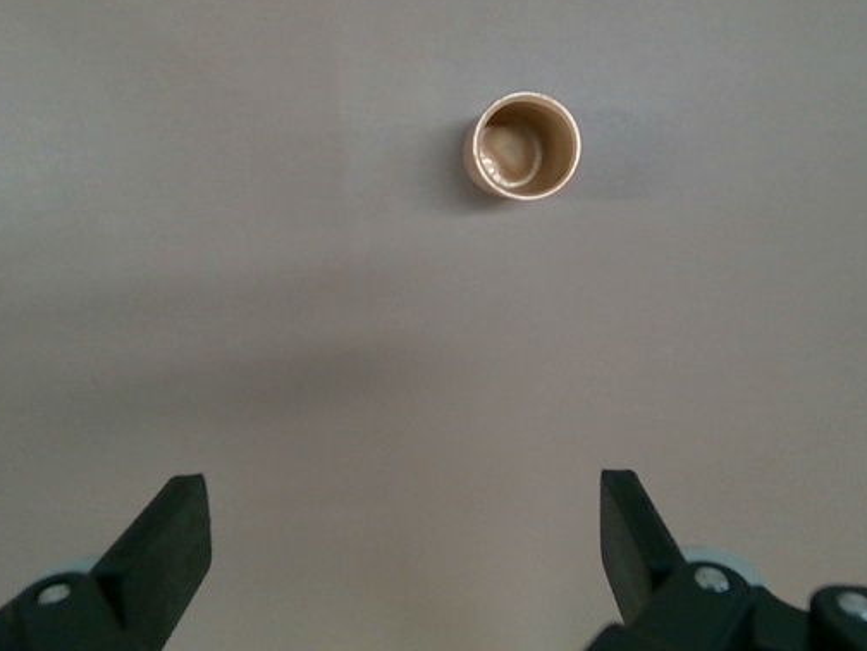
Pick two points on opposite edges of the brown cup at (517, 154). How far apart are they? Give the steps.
Actual size ≈ 8.9 cm
Endpoints: (483, 189), (564, 108)
Apparent size = √((564 − 483)² + (189 − 108)²) = 115 px
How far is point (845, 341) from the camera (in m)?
0.646
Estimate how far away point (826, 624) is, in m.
0.093
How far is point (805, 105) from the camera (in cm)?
62.5
